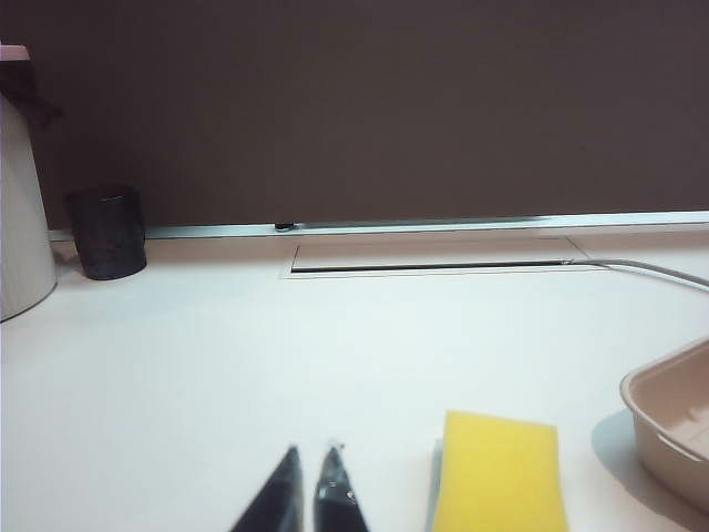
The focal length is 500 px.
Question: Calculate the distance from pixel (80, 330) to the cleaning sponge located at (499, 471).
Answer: In the real scene, pixel (80, 330) and the cleaning sponge located at (499, 471) are separated by 415 mm, point to point.

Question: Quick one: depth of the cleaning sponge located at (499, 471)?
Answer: In this image, the depth of the cleaning sponge located at (499, 471) is roughly 273 mm.

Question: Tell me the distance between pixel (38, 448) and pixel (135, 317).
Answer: In the real scene, pixel (38, 448) and pixel (135, 317) are separated by 182 mm, point to point.

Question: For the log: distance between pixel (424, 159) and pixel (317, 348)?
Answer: A string stretched from pixel (424, 159) to pixel (317, 348) would measure 327 mm.

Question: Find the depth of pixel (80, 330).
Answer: Pixel (80, 330) appears at a camera distance of 492 mm.

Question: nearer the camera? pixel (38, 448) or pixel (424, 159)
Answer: Of pixel (424, 159) and pixel (38, 448), the one nearer the lens is pixel (38, 448).

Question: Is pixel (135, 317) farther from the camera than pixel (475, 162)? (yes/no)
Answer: no

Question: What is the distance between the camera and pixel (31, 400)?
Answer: Pixel (31, 400) has a depth from the camera of 395 mm.

